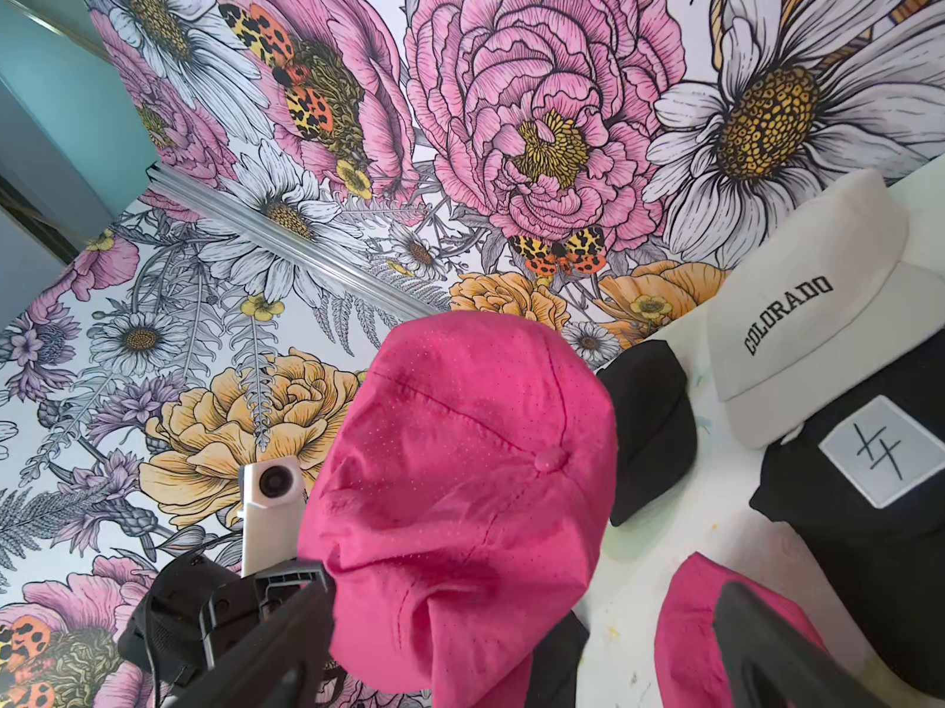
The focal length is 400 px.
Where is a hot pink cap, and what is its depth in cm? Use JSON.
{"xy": [688, 655], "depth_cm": 27.4}
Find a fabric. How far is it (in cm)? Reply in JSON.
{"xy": [645, 377], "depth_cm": 54.0}
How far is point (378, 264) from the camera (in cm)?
78.0
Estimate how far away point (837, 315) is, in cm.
33.1
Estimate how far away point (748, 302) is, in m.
0.360
